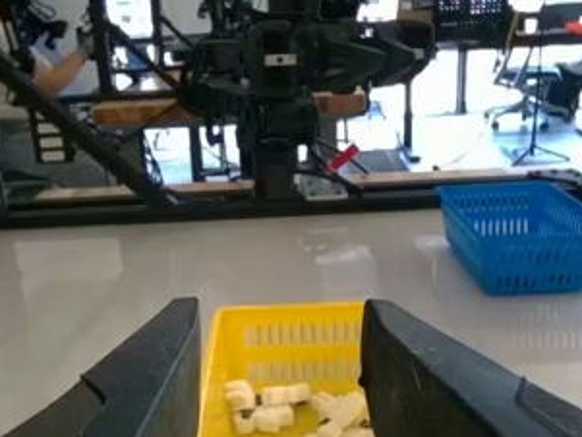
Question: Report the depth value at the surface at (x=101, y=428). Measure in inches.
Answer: 2.5 in

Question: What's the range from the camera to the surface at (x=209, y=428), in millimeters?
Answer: 329 mm

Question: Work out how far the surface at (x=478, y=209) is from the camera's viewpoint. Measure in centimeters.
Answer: 68.9 cm

